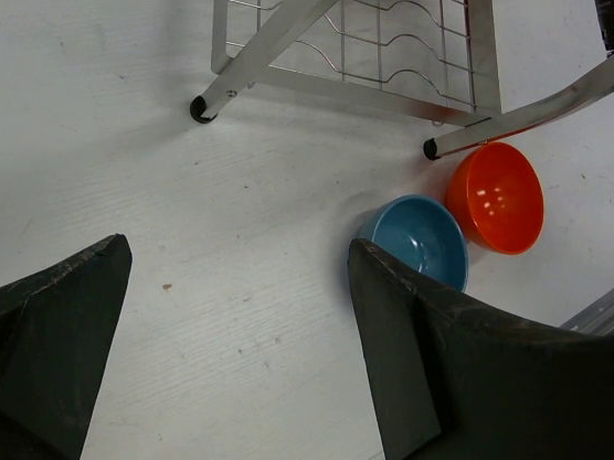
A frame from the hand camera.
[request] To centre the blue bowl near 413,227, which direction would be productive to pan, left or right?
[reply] Right.
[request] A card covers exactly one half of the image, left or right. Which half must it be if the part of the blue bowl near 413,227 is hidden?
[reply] Right.
